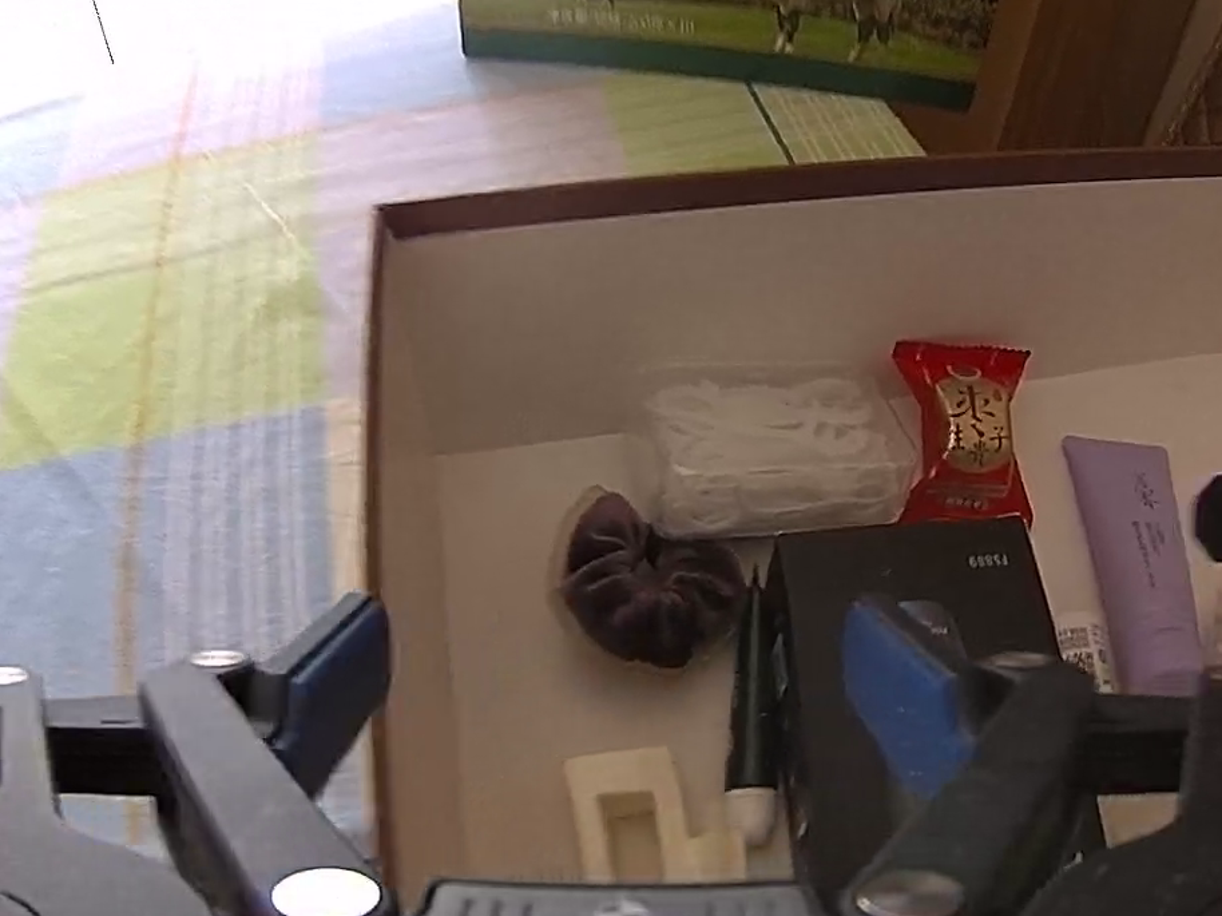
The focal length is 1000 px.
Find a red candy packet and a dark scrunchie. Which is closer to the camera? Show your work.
Red candy packet: pixel (961, 384), depth ≈ 32.6 cm
Dark scrunchie: pixel (650, 595), depth ≈ 27.6 cm
Depths: 27.6 < 32.6
Closer: dark scrunchie
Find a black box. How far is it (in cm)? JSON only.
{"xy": [976, 571], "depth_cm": 26.8}
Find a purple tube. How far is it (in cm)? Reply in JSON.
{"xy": [1125, 480], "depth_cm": 32.6}
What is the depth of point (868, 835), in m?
0.22
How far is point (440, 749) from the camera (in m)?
0.25
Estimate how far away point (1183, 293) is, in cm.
33.9
